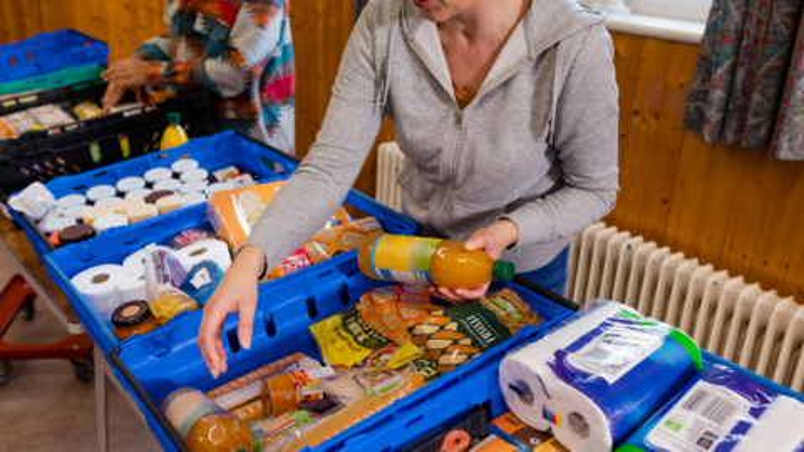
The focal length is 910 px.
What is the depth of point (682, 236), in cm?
233.3
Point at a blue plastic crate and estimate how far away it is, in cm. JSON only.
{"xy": [139, 166], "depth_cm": 191.0}
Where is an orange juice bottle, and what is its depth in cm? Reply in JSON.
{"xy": [429, 261], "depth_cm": 135.4}
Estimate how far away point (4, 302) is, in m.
2.50
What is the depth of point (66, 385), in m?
2.44
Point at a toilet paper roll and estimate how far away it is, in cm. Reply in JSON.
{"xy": [101, 288], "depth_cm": 145.9}
